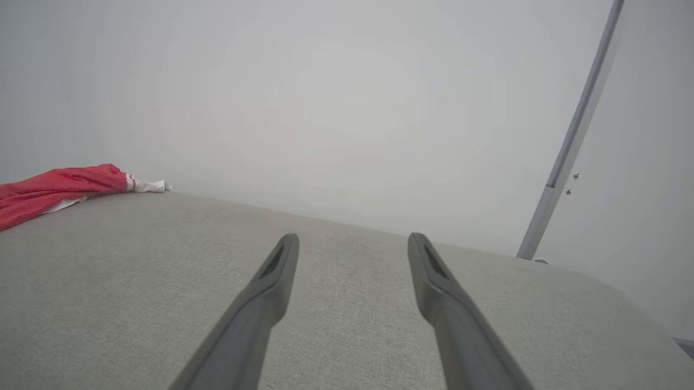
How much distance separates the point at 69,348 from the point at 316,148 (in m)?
0.504

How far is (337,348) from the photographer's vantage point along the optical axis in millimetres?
250

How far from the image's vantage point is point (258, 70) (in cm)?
59.9

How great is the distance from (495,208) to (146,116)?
2.940 ft

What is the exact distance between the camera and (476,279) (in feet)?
1.224

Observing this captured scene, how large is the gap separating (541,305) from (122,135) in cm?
101.1

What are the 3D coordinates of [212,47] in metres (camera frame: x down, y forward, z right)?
(-0.331, 0.603, -0.300)

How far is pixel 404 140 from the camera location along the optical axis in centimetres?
58.4

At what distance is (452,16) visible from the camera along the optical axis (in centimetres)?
49.3

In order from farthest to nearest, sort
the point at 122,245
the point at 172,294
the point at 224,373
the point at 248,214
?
the point at 248,214, the point at 122,245, the point at 172,294, the point at 224,373

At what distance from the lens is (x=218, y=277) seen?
1.053 feet

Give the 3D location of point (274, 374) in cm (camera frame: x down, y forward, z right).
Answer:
(15.3, 22.5, -6.0)

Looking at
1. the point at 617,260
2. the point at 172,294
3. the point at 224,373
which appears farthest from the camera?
the point at 617,260

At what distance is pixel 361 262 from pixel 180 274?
0.228 m

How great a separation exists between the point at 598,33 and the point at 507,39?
15.3 cm

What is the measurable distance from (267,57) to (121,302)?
0.519 m

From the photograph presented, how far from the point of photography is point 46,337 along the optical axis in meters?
0.239

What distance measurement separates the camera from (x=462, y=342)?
0.063 meters

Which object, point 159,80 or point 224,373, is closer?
point 224,373

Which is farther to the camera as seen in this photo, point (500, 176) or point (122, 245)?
point (500, 176)

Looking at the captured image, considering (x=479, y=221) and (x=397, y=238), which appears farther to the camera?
(x=479, y=221)

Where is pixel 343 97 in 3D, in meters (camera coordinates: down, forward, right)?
(-0.207, 0.581, -0.004)

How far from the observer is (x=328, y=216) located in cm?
68.1
